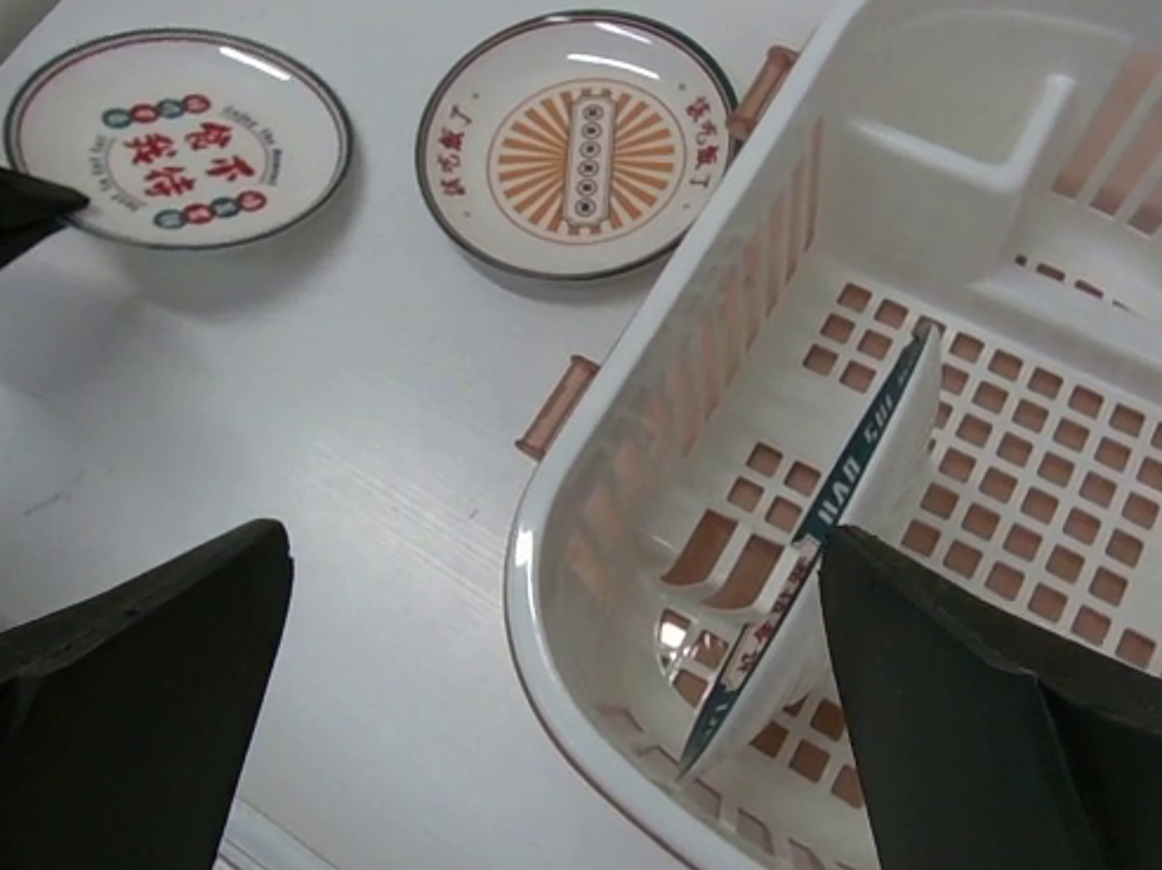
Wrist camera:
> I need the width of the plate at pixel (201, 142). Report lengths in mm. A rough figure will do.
202mm.
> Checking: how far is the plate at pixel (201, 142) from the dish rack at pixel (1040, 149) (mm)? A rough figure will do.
493mm.
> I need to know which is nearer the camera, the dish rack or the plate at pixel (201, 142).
The dish rack.
